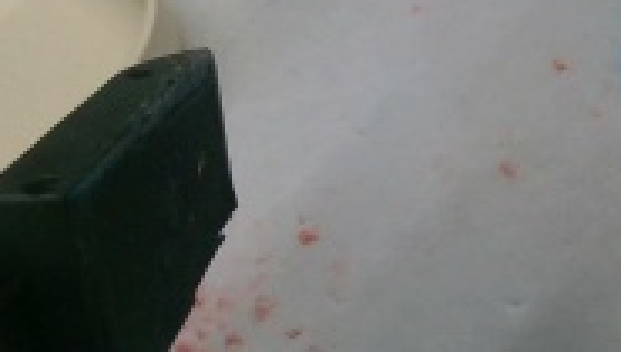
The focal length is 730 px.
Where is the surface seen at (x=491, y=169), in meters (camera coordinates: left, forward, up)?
(-0.040, 0.156, 0.001)

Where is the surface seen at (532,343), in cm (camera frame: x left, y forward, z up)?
(-4.2, 13.6, -3.2)

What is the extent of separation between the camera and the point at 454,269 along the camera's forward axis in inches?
5.84

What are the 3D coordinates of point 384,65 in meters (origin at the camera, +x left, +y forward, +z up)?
(-0.019, 0.179, 0.027)

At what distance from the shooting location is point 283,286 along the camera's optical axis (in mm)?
161

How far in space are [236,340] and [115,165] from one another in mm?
84

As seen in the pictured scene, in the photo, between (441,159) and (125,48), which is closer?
(441,159)

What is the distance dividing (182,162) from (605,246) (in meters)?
0.087

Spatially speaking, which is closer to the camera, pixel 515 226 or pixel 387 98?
pixel 515 226

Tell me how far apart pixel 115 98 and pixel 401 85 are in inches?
3.58

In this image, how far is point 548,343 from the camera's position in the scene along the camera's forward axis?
135 millimetres

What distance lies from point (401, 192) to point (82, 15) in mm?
114

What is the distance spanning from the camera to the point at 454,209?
0.155 metres

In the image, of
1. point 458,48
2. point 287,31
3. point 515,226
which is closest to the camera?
point 515,226

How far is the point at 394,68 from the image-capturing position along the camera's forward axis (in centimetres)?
17.8

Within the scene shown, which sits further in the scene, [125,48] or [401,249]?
[125,48]

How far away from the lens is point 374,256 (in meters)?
0.157

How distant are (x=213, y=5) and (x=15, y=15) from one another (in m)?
0.062

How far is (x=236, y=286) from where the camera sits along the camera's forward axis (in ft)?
0.541

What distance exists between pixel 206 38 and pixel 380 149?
64 millimetres

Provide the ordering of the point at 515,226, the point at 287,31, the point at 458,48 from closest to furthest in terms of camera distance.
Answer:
1. the point at 515,226
2. the point at 458,48
3. the point at 287,31

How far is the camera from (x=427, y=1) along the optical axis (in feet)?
0.604

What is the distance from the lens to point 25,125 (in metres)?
0.207
